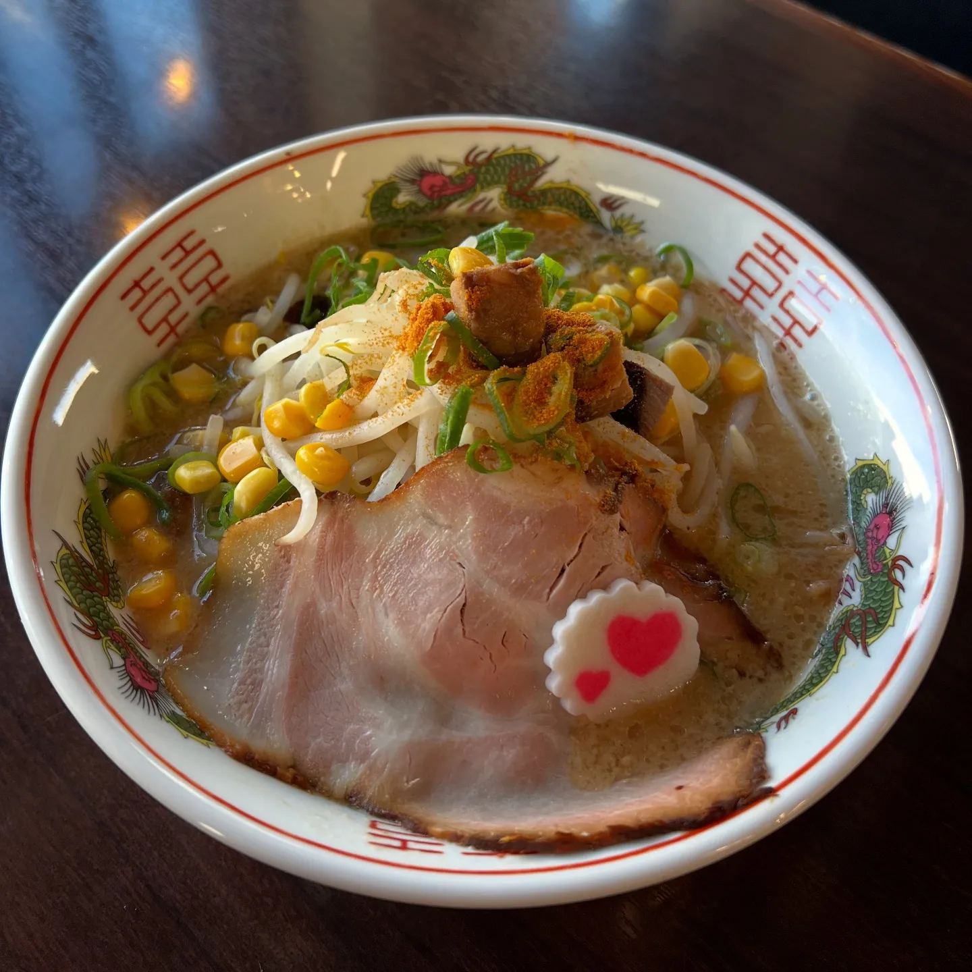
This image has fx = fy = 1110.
Judging by eye, the pink heart on fish cake at (644, 640) is 230 mm from the camera.
When the point at (625, 160) and the point at (367, 750) are compared by distance to the camera, the closer is the point at (367, 750).
The distance from the camera to the chopped scallion at (454, 420) comes out to 241 mm.
The chashu pork slice at (437, 659) lies at roughly 232 mm from the camera.
